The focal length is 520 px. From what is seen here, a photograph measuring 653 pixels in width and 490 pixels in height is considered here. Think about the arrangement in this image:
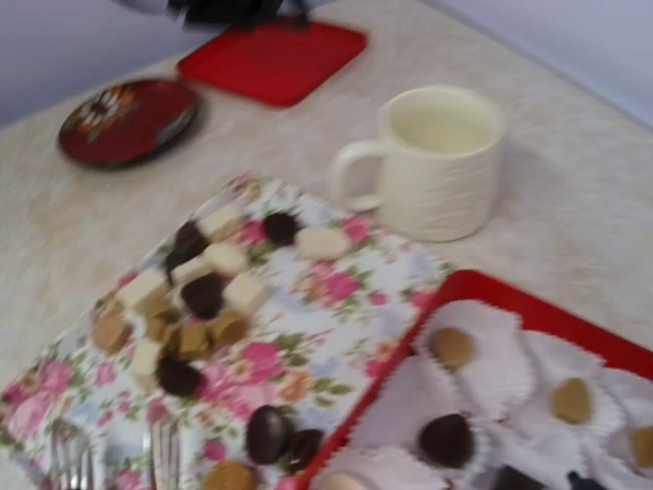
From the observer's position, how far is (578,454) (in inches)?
10.45

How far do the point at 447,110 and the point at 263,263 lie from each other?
0.193 meters

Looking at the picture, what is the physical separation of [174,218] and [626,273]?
14.98 inches

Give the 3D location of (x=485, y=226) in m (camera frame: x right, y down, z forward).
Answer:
(0.135, -0.016, 0.418)

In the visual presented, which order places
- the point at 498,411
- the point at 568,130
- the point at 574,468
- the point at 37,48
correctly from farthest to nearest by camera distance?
the point at 37,48
the point at 568,130
the point at 498,411
the point at 574,468

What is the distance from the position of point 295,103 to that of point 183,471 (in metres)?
0.388

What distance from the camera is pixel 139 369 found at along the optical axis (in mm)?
321

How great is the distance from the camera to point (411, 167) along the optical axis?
1.195 feet

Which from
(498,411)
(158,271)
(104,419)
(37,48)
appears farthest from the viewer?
(37,48)

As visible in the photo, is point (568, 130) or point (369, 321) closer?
point (369, 321)

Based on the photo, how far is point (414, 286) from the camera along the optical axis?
14.94 inches

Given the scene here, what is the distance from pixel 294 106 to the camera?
55.0 cm

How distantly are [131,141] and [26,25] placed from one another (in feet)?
0.743

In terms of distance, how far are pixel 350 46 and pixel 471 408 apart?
1.574 feet

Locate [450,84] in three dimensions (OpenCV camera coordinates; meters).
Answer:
(0.144, -0.180, 0.559)

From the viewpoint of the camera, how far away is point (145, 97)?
1.886ft

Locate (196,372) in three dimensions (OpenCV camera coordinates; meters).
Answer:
(-0.083, 0.084, 0.335)

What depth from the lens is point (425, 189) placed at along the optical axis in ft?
1.215

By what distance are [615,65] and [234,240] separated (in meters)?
0.461

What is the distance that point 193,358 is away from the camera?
0.346m

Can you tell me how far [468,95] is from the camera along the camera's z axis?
0.394 m

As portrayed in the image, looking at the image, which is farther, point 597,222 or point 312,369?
point 597,222
